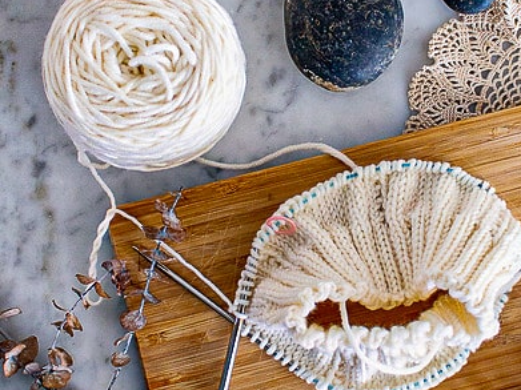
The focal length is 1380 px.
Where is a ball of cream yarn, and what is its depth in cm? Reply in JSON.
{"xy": [144, 69], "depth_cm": 95.4}
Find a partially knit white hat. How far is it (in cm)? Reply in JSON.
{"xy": [383, 272], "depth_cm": 99.7}
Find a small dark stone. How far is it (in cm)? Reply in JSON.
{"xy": [340, 13], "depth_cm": 100.0}
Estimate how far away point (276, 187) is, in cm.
103.4
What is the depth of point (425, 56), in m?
1.065
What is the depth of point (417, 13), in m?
1.066
